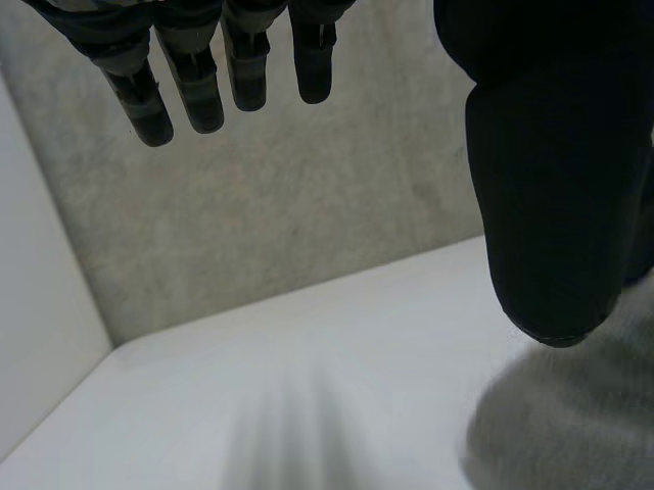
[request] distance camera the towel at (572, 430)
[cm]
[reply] 24.3
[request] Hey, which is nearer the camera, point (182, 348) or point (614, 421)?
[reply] point (614, 421)
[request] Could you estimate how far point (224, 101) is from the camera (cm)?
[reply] 64.2
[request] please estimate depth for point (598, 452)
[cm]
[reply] 22.2
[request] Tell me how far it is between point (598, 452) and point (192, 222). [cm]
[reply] 61.0
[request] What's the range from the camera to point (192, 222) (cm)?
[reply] 67.3
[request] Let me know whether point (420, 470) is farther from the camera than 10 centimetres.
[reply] Yes
